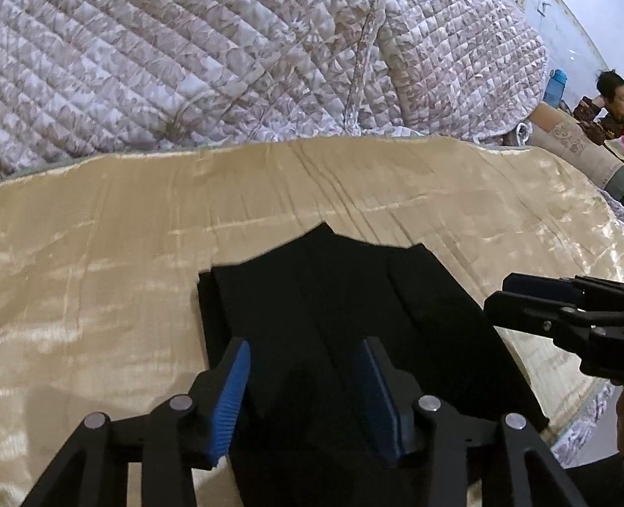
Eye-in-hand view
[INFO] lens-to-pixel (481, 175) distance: 17 inches.
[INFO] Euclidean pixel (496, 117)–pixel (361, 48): 19 inches.
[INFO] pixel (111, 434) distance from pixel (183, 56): 17 inches.
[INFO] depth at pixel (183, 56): 13 inches.
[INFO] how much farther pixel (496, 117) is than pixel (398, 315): 18 inches.
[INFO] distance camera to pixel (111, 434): 2 inches.
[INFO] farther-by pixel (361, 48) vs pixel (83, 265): 8 inches.
